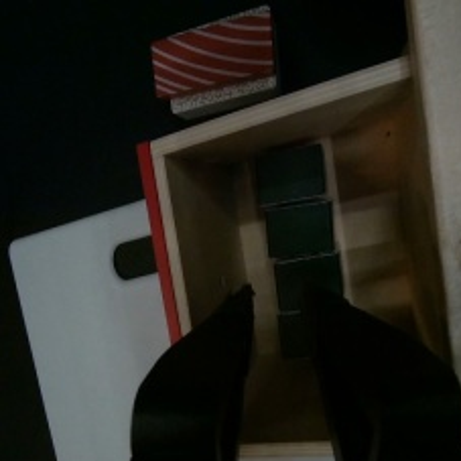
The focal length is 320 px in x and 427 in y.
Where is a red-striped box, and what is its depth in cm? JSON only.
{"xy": [212, 51], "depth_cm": 19.0}
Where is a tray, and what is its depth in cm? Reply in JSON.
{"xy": [386, 224], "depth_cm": 20.4}
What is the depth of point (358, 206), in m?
0.206
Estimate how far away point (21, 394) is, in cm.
28.1
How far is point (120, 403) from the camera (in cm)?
26.1
